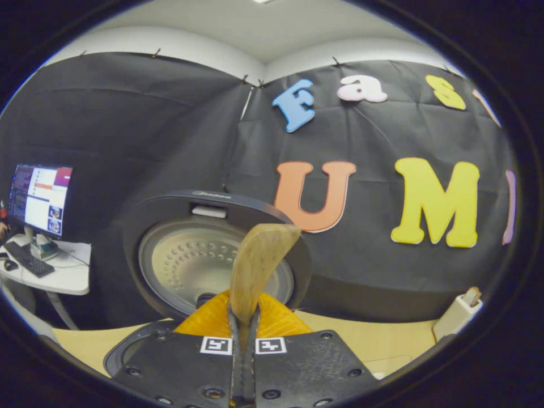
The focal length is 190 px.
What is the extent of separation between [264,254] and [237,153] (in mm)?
958

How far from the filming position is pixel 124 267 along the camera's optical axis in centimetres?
61.5

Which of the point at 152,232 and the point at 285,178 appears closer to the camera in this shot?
the point at 152,232

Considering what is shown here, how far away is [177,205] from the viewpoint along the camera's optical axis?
0.424 feet

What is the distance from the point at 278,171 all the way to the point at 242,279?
78.3 cm

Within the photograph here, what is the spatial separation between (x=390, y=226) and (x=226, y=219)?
23.11 inches

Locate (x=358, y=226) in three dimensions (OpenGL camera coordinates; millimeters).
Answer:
(304, -81, -592)

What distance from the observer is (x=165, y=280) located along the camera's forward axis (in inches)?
6.87

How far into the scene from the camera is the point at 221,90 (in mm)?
932

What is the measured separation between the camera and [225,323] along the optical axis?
8.1 centimetres

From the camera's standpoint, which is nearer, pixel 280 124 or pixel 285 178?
pixel 285 178

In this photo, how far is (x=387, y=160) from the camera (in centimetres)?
57.8

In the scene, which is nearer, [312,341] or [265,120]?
[312,341]

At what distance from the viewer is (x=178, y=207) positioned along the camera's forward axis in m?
0.130

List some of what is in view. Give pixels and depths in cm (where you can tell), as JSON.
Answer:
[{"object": "white holder", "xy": [456, 314]}, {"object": "cooker lid", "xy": [198, 255], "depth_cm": 16.6}]

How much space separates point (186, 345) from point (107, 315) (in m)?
1.090

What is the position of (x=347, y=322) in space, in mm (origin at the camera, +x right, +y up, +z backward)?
(287, -443, -479)

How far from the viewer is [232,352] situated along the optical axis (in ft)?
0.172
